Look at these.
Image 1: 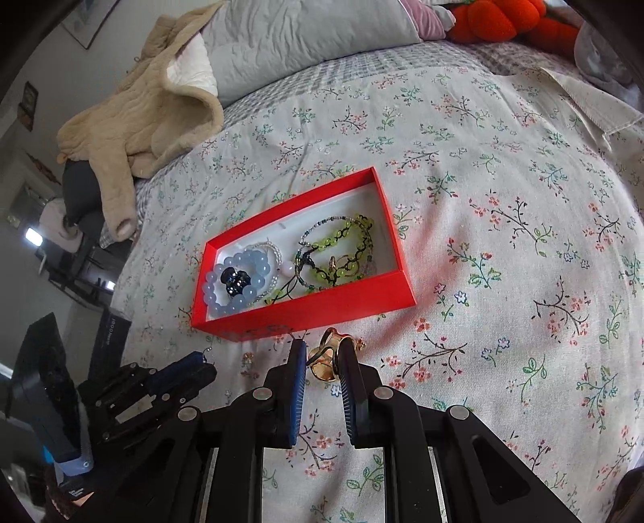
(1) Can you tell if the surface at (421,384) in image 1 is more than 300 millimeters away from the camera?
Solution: no
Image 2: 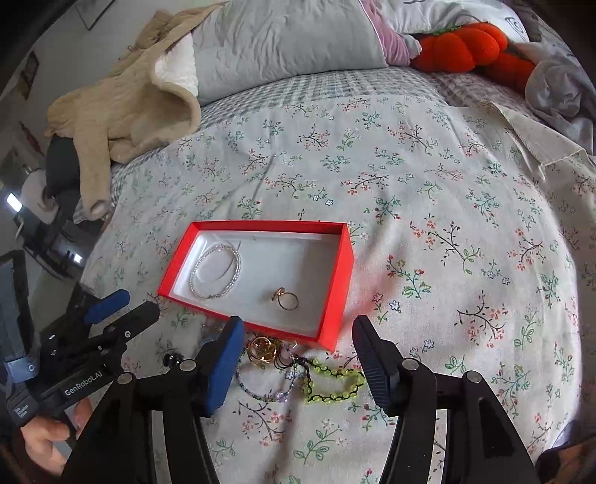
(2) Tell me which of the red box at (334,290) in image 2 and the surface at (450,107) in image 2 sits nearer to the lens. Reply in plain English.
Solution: Comparing the red box at (334,290) in image 2 and the surface at (450,107) in image 2, the smaller distance from the camera belongs to the red box at (334,290) in image 2.
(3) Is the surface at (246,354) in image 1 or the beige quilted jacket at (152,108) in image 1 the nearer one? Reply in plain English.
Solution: Looking at the surface at (246,354) in image 1 and the beige quilted jacket at (152,108) in image 1, what sits nearer the lens is the surface at (246,354) in image 1.
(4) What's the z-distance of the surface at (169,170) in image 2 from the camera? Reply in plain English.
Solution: The surface at (169,170) in image 2 has a depth from the camera of 464 millimeters.
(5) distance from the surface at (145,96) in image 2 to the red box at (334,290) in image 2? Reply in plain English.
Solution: The straight-line distance between the surface at (145,96) in image 2 and the red box at (334,290) in image 2 is 1019 millimeters.
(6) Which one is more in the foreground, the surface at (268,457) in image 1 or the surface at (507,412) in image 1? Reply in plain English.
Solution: The nearer to the camera, of the surface at (268,457) in image 1 and the surface at (507,412) in image 1, is the surface at (507,412) in image 1.
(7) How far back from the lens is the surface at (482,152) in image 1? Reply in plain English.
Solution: Seen from the camera, the surface at (482,152) in image 1 lies at a depth of 195 millimeters.
